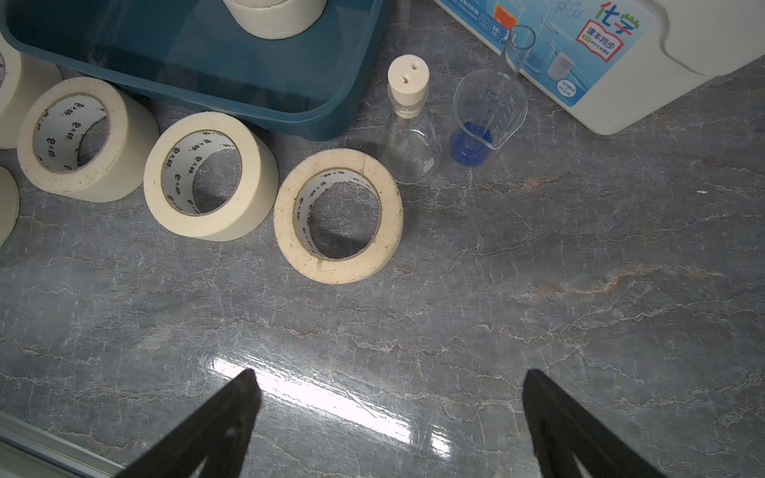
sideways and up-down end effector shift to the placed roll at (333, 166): Left 5.4cm, then up 2.7cm.
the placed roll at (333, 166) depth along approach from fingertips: 18.7cm.
